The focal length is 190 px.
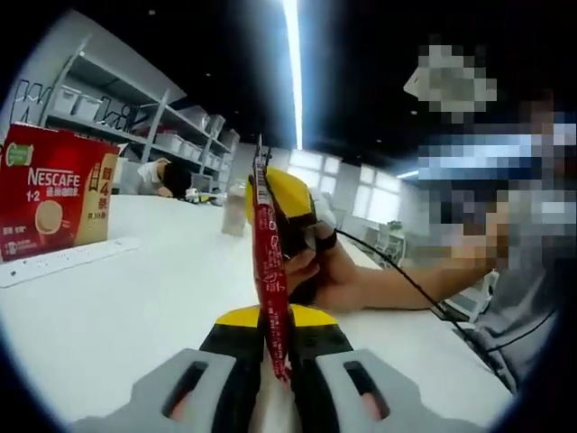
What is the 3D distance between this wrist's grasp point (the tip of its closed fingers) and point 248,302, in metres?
0.117

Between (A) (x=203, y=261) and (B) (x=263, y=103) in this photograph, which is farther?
(B) (x=263, y=103)

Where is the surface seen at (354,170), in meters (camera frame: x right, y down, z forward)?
(1.890, -1.238, 4.621)

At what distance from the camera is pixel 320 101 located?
2.662 metres

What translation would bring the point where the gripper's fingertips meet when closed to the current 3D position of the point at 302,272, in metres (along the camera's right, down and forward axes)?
(0.025, 0.010, 0.082)

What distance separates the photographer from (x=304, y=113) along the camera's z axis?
3193 millimetres

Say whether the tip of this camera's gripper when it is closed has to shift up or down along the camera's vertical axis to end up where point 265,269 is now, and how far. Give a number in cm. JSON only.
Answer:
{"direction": "up", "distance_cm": 2.3}

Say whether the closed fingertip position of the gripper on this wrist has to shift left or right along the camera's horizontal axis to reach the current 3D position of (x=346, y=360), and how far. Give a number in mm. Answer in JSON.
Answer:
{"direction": "right", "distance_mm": 26}

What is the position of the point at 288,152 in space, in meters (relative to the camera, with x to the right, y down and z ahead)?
(0.156, -1.807, 4.981)

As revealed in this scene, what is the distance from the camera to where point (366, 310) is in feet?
0.809

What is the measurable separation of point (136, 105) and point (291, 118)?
115.52 inches

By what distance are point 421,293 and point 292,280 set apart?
0.223m

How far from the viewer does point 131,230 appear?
32.9cm

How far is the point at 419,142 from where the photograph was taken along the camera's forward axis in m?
2.738

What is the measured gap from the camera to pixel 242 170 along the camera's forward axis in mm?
4966

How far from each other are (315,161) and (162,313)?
507.9 cm

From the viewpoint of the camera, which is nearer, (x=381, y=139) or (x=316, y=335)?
(x=316, y=335)

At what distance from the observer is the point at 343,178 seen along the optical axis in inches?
184.94

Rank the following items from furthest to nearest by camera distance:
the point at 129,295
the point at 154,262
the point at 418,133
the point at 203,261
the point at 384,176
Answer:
the point at 384,176, the point at 418,133, the point at 203,261, the point at 154,262, the point at 129,295

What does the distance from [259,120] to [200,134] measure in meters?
1.513

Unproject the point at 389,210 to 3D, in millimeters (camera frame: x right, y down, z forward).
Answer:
(2820, -205, 4431)

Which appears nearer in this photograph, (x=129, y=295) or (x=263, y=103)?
(x=129, y=295)

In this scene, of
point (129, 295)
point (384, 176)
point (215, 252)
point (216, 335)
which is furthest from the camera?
point (384, 176)

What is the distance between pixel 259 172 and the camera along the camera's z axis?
0.133 meters

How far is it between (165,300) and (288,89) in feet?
10.477

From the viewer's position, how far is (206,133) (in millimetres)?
3100

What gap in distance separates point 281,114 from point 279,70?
1.347m
